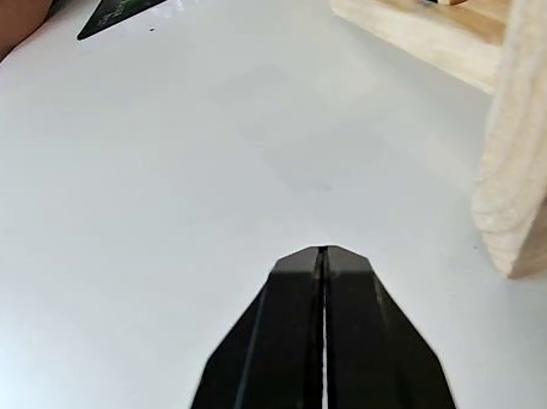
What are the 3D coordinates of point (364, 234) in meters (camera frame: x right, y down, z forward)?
(0.034, 0.012, 0.133)

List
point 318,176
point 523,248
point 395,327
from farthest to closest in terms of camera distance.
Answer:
point 318,176, point 523,248, point 395,327

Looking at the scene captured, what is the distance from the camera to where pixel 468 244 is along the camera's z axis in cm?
11.4

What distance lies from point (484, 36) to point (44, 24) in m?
0.78

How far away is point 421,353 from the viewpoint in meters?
0.06

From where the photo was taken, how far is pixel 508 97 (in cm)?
9.1

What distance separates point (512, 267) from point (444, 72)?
117 mm

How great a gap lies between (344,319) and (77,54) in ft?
1.67

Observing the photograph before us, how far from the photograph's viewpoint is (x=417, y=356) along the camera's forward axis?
0.06 m

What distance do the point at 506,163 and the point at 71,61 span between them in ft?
1.60

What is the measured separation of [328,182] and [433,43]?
0.10 meters

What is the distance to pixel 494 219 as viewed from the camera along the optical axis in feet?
0.35

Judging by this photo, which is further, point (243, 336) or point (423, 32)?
point (423, 32)

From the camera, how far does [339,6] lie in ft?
0.88

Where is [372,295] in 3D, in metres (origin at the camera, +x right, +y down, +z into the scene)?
(0.019, 0.018, 0.068)

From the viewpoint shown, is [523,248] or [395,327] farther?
[523,248]

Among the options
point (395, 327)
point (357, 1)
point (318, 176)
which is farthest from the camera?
point (357, 1)

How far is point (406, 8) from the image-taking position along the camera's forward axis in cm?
20.1

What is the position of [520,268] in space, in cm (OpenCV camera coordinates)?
(7.4, 1.9, 10.0)

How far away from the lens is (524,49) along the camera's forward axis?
82 mm

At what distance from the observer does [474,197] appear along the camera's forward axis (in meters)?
0.12

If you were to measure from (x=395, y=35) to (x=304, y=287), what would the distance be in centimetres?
19.1

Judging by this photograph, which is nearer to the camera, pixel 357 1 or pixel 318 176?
pixel 318 176
